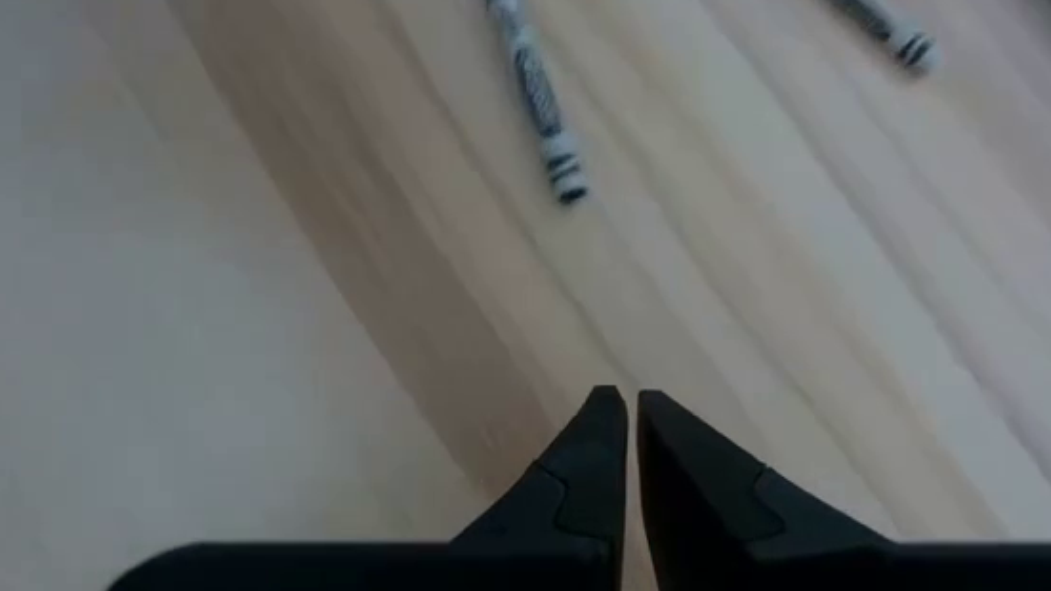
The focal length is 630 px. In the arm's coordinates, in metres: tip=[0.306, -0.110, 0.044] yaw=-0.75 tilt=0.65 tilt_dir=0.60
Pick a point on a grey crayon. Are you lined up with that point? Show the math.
Grey crayon: pixel (559, 147)
Spot straight below the gripper: (584, 435)
Error right in the picture ≈ -0.008 m
Error up in the picture ≈ 0.079 m
Picture right, in the arm's axes = (cos(yaw), sin(yaw)) = (cos(-0.75), sin(-0.75)) = (0.732, -0.682)
Picture up, in the arm's axes = (-sin(yaw), cos(yaw)) = (0.682, 0.732)
Move = error right * picture right + error up * picture up = -0.008 * (0.732, -0.682) + 0.079 * (0.682, 0.732) = (0.048, 0.063) m
Goal = tip + move = (0.306, -0.110) + (0.048, 0.063) = (0.354, -0.047) m
Distance to move = sqrt(0.048^2 + 0.063^2) = 0.079 m
Lined up (within 0.02 m)? 0.079 >= 0.02, so no
